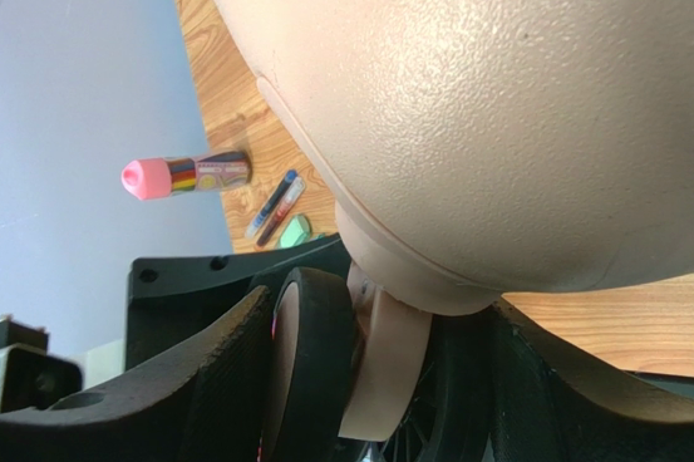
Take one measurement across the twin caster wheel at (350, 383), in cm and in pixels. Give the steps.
Physical size ≈ 4.9 cm
Edge pixels: (271, 375), (489, 399)
Size in the image = √((489 − 271)² + (399 − 375)²) = 219 px
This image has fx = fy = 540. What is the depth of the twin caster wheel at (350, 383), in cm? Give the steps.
Distance from the camera = focal length × physical size / size in the image = 540 × 4.9 / 219 = 12.1 cm
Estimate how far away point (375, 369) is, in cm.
11.6
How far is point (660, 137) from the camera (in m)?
0.063
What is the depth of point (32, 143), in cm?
60.0
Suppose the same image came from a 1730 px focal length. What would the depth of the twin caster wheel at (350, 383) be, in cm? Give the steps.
Distance from the camera = focal length × physical size / size in the image = 1730 × 4.9 / 219 = 38.7 cm
